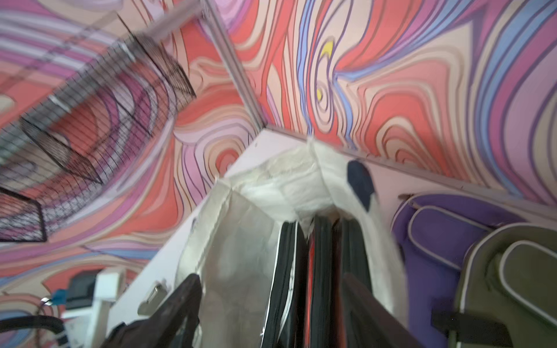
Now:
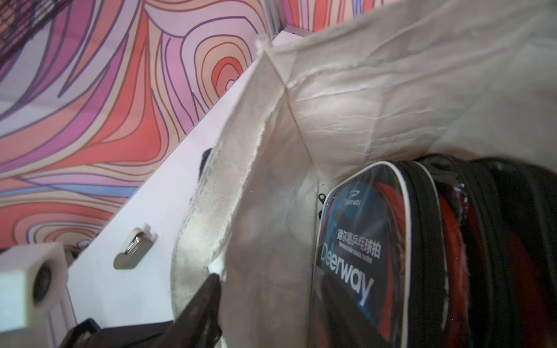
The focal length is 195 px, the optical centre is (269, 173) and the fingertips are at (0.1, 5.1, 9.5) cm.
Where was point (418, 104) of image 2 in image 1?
[300, 190]
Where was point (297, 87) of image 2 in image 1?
[237, 188]
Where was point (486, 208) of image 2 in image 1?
[320, 244]
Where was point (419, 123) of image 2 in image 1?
[310, 197]
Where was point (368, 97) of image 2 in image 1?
[273, 189]
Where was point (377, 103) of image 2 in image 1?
[278, 191]
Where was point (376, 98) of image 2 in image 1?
[277, 190]
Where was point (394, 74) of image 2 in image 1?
[274, 182]
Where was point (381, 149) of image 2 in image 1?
[303, 211]
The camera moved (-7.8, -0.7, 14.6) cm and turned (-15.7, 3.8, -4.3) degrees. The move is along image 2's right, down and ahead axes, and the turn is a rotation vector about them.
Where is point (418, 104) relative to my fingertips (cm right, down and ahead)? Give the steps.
In image 1: (300, 190)
Lens distortion: small
With the camera's turn undone = (300, 190) rotated by (15.7, -3.8, 4.3) degrees = (288, 138)
Parallax in x = 288 - 418 = -130 px
Pixels from centre = 288 - 269 = 19 px
Depth = (focal length · move right - pixels from centre · move ahead) / parallax = (195 · (-7.8) - 19 · 14.6) / (-130) = (-1521 - 277.4) / (-130) = -1798.4 / (-130) = 13.8 cm
Right of the camera ≈ 10.6 cm
Down from the camera ≈ -4.6 cm
From the fingertips = (right, down, depth) - fingertips = (10.6, -4.6, 13.8) - (0.1, 5.1, 9.5) = (10.5, -9.7, 4.3) cm
Would the fingertips close on that exact spot? no
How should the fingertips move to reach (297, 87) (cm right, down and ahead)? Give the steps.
In image 1: (237, 188)
Lens distortion: small
With the camera's turn undone = (237, 188) rotated by (15.7, -3.8, 4.3) degrees = (224, 131)
Parallax in x = 224 - 297 = -73 px
Pixels from centre = 224 - 269 = -45 px
Depth = (focal length · move right - pixels from centre · move ahead) / parallax = (195 · (-7.8) - (-45) · 14.6) / (-73) = (-1521 - (-657)) / (-73) = -864 / (-73) = 11.8 cm
Right of the camera ≈ 1.7 cm
Down from the camera ≈ -4.9 cm
From the fingertips = (right, down, depth) - fingertips = (1.7, -4.9, 11.8) - (0.1, 5.1, 9.5) = (1.6, -10.0, 2.3) cm
Would the fingertips close on that exact spot? no
